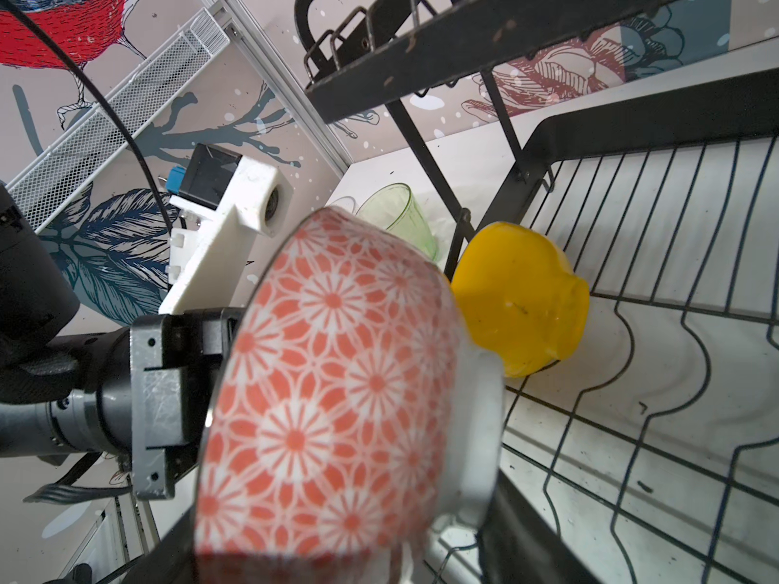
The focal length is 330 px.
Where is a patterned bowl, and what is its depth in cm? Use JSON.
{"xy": [354, 420], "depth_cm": 6.3}
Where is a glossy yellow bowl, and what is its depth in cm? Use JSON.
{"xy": [523, 299], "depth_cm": 20.2}
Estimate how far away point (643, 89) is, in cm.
36.6
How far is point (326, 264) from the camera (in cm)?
7.3
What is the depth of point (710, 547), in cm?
16.7
